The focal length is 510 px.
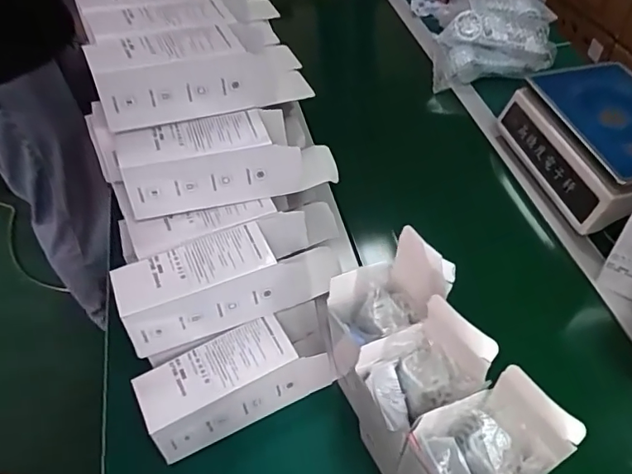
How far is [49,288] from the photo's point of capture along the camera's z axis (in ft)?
5.824

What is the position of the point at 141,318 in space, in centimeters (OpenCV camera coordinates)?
(-17.2, 8.1, 53.5)

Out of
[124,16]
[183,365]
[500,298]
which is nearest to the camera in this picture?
[183,365]

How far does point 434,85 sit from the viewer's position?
3.222 ft

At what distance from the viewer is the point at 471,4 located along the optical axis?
3.283 feet

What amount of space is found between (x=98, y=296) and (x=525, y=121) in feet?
3.944

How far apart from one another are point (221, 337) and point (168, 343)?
55 mm

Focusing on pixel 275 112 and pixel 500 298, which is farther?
pixel 500 298

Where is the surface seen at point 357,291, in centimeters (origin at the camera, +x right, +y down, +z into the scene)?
(4.1, 5.3, 48.7)

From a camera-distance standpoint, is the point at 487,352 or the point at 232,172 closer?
the point at 487,352

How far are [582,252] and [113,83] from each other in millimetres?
651

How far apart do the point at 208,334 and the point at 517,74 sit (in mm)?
807

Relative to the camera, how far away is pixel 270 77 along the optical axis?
63.5 cm

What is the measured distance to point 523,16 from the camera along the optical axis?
3.353 feet

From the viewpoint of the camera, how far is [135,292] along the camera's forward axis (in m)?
0.548

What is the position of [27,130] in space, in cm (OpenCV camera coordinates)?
(-52.6, -19.7, 101.2)

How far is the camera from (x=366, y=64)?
1.419 metres

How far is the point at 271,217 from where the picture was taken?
2.028 feet

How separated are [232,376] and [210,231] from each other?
164 mm

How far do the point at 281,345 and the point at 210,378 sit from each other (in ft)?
0.267

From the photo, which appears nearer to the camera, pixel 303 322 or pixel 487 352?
pixel 487 352

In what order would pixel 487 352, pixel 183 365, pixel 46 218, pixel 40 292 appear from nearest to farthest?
pixel 487 352
pixel 183 365
pixel 46 218
pixel 40 292

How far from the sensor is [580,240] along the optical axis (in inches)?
28.39
